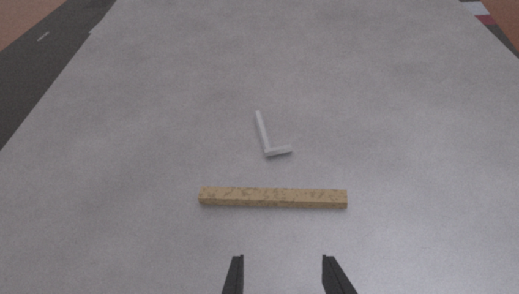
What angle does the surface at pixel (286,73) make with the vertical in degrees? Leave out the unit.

90

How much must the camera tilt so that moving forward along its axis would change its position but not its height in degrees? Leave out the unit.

45

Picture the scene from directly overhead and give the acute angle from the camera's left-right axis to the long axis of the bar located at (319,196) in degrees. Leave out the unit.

7

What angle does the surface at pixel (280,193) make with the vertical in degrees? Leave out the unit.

90

